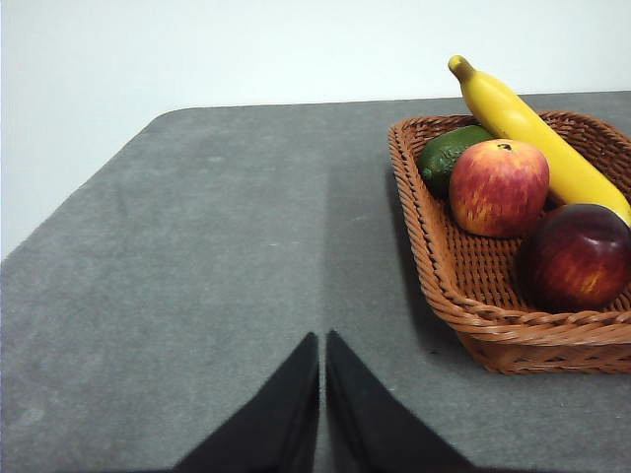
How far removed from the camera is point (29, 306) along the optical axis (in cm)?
32.0

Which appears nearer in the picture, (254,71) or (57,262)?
(57,262)

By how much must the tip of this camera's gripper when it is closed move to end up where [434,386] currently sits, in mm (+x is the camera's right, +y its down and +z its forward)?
(60, 53, 125)

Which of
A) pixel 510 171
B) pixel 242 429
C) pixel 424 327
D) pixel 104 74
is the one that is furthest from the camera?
pixel 104 74

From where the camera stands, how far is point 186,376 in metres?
0.261

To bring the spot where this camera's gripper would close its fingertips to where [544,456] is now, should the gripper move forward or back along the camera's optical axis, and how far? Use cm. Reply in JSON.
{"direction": "forward", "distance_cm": 9.0}

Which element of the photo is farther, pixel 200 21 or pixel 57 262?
pixel 200 21

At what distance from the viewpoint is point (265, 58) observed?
67.2cm

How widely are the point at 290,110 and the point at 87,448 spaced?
55.8 cm

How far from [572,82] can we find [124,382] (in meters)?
0.725

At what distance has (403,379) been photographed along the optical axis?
9.94 inches

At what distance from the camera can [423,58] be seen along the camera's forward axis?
667mm

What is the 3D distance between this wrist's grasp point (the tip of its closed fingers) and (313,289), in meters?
0.200

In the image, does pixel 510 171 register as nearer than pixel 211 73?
Yes

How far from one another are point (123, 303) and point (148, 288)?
20 millimetres

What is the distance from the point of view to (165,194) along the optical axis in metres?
0.461

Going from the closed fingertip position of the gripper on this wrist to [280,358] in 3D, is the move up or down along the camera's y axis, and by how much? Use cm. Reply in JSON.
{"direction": "down", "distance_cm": 4.3}

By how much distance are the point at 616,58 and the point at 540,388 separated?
62.9 centimetres

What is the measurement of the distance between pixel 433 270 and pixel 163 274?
0.690ft

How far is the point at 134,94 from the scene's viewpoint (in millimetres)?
707

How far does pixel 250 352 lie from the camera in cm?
27.5

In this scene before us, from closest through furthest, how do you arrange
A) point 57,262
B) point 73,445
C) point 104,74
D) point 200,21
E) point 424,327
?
point 73,445 < point 424,327 < point 57,262 < point 200,21 < point 104,74

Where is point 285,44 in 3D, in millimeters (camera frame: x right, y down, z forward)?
(-55, -283, 661)

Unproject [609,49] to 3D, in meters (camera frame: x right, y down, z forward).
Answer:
(0.420, -0.275, 0.656)

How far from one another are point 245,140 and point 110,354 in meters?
0.370

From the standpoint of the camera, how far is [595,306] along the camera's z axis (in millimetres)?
254

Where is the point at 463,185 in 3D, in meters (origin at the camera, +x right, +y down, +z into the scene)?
(0.104, -0.038, 0.330)
